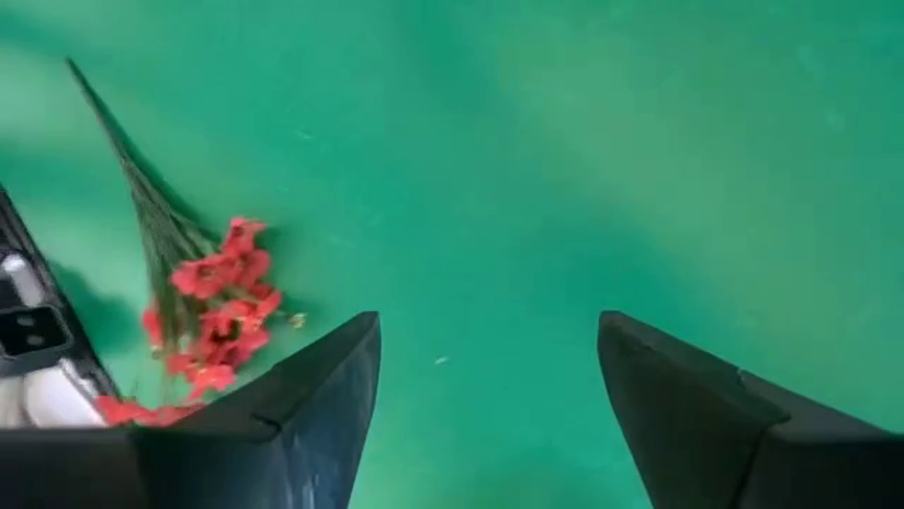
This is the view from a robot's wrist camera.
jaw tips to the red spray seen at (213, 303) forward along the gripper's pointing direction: 174 millimeters.
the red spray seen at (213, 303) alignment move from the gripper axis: 170 millimeters to the left, 83 millimeters down.
